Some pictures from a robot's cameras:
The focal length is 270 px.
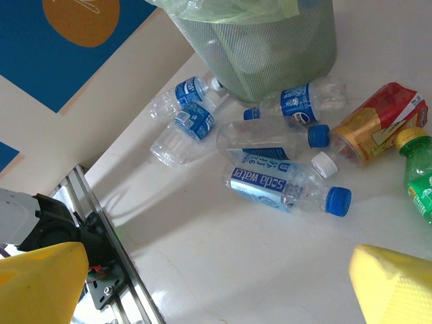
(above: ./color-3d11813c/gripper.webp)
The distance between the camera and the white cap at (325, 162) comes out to 318 mm.
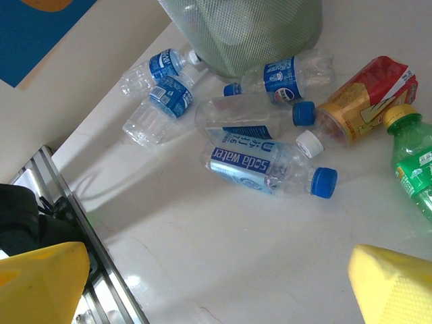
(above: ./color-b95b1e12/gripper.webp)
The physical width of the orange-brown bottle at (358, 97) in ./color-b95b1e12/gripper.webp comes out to 57 mm.
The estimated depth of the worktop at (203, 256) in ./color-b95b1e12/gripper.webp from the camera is 338 mm.
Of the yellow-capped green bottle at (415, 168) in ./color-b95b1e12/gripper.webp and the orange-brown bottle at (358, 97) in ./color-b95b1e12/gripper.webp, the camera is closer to the yellow-capped green bottle.
